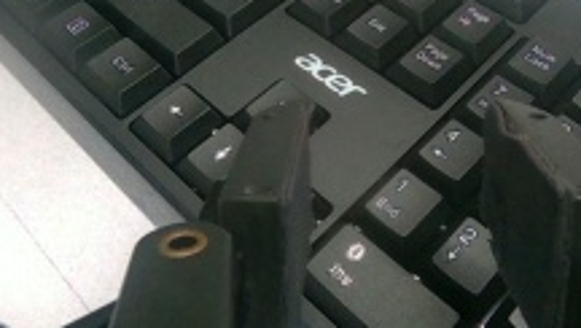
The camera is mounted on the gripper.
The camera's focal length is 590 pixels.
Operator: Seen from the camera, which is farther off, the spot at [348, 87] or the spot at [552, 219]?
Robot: spot at [348, 87]
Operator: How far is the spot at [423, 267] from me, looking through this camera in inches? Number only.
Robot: 5.0
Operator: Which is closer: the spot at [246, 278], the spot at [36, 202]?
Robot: spot at [246, 278]
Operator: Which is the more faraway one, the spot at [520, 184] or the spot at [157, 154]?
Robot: spot at [157, 154]
